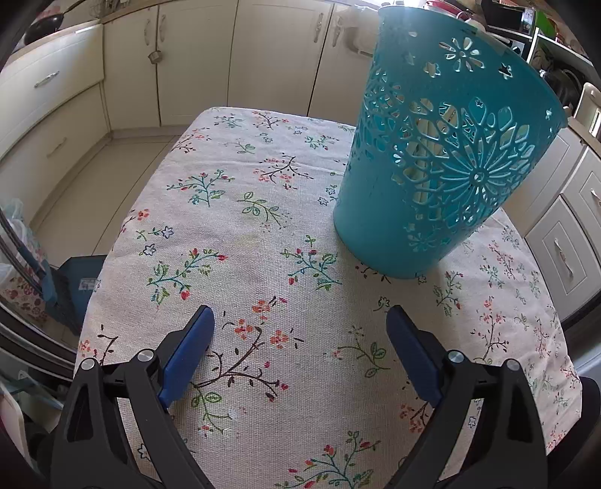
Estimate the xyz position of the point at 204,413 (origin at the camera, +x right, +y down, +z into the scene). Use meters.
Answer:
(-0.045, 0.081, 0.082)

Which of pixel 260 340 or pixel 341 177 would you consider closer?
pixel 260 340

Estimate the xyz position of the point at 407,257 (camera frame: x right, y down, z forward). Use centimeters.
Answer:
(6.9, 0.8, 13.6)

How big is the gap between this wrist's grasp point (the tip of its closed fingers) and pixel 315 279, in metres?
0.021

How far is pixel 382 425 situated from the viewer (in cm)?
9.1

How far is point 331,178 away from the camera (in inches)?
8.55

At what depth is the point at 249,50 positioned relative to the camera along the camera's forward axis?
2.228ft

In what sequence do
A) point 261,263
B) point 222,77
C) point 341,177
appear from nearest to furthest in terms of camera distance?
1. point 261,263
2. point 341,177
3. point 222,77

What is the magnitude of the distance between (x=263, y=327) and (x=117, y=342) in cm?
8.6

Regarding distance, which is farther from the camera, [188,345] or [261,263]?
[261,263]

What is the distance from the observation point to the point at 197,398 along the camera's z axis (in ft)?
0.281

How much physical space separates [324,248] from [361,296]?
4.3 centimetres

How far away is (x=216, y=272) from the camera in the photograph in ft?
0.433

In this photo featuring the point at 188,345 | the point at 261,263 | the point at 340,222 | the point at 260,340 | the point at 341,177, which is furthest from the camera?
the point at 341,177

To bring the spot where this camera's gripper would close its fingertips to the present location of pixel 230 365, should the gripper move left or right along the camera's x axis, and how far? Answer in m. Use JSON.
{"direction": "left", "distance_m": 0.034}

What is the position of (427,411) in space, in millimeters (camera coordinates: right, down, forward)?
(79, 102, 97)

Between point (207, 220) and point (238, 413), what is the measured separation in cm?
12.4

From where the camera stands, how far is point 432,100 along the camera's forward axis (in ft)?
0.226

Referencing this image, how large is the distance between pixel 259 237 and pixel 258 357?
0.079 metres

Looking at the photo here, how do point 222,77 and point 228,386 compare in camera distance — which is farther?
point 222,77

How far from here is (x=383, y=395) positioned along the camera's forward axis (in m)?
0.103

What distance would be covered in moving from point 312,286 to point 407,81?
12.3 centimetres

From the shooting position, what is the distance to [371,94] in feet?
0.326

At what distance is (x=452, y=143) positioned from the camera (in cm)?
7.4

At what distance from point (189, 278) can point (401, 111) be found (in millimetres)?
142

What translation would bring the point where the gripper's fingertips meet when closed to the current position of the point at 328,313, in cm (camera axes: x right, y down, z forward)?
(1.7, 0.6, 0.1)

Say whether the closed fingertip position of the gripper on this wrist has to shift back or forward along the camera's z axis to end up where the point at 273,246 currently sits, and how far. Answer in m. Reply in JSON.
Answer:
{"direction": "forward", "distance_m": 0.022}
